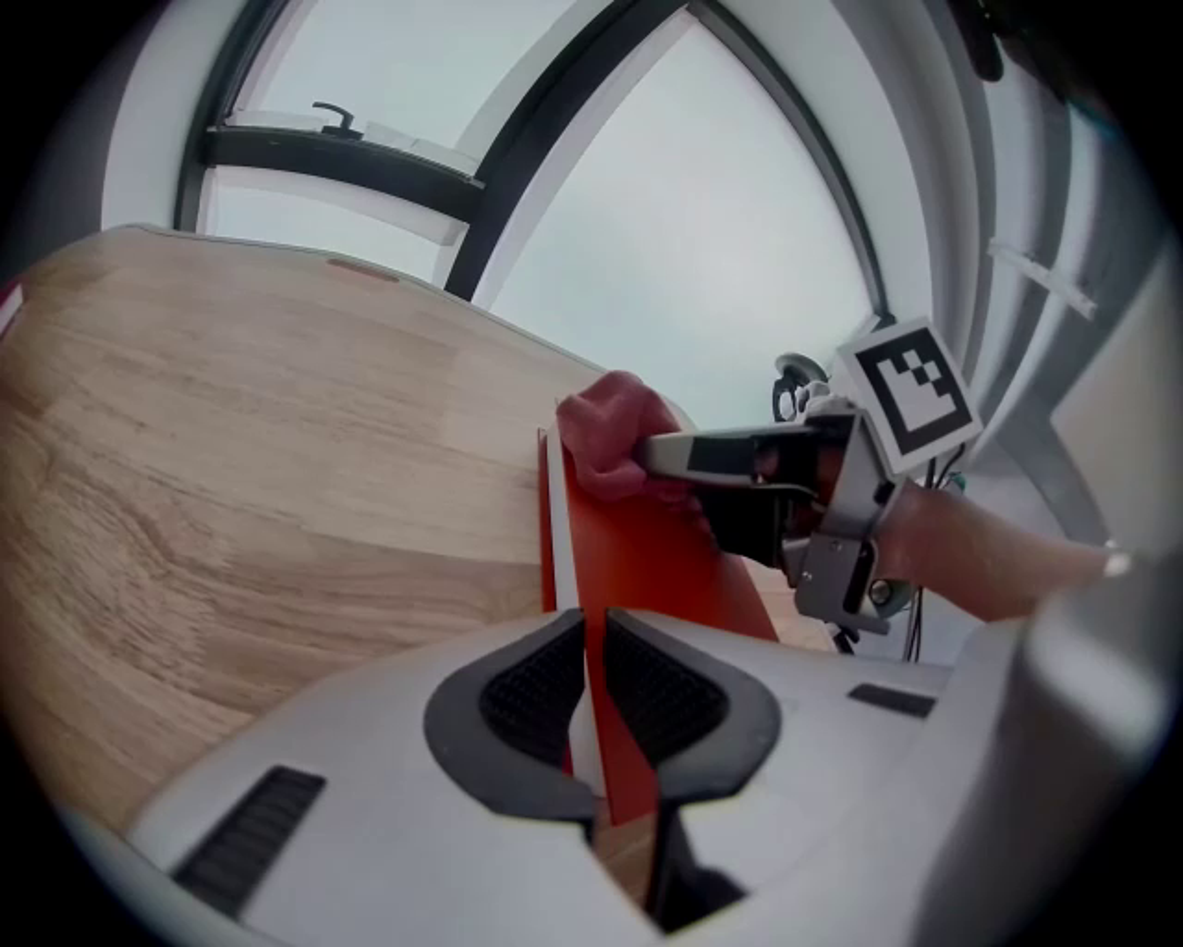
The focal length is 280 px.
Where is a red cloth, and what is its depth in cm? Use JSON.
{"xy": [605, 418], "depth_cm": 16.9}
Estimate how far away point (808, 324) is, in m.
0.991
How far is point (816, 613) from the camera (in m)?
0.120
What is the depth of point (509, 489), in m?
0.180
